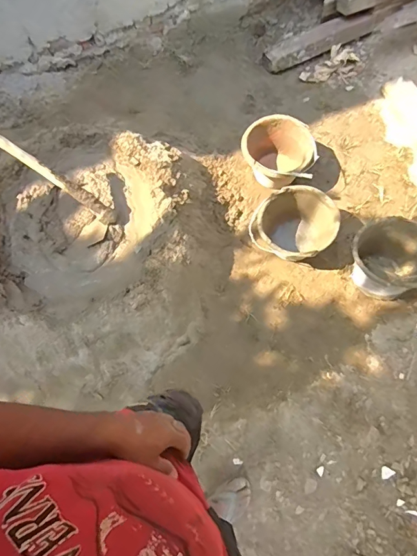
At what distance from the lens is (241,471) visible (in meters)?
1.372

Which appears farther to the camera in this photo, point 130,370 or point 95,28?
point 95,28

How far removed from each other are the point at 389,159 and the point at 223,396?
1305mm

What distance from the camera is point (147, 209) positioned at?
60.91 inches

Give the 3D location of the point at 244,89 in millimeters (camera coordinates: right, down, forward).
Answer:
(181, -949, 1995)

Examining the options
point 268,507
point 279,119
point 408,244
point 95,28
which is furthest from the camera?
point 95,28

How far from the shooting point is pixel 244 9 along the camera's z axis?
2102 mm

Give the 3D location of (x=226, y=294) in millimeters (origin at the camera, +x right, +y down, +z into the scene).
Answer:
(73, 66, 1578)

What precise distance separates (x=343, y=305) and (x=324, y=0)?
5.344 ft

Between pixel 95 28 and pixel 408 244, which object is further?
pixel 95 28

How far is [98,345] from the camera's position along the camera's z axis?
140.6 centimetres

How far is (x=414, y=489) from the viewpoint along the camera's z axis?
1.344 m

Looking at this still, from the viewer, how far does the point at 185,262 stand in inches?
57.05

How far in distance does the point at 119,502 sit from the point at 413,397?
1.380 m

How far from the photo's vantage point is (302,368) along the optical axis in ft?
4.880

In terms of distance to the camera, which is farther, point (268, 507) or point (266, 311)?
point (266, 311)

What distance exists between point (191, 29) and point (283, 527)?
2.268 metres

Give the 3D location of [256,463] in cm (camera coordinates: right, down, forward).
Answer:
(16.7, 64.6, 137.6)

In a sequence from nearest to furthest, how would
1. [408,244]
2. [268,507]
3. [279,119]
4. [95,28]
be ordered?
[268,507]
[408,244]
[279,119]
[95,28]

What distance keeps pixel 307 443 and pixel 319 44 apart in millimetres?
1883

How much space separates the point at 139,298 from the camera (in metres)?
1.323

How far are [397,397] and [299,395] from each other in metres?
0.357

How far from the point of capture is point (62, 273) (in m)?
1.538
